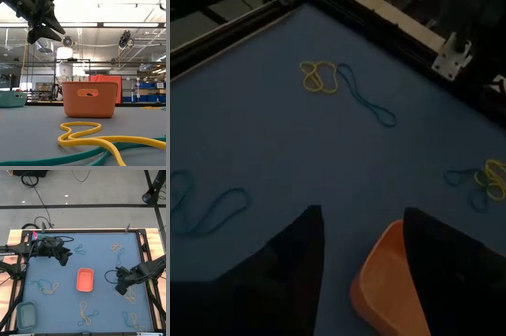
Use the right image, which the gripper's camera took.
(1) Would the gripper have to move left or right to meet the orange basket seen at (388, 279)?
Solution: Right.
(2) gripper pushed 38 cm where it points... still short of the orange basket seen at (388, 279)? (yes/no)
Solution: No
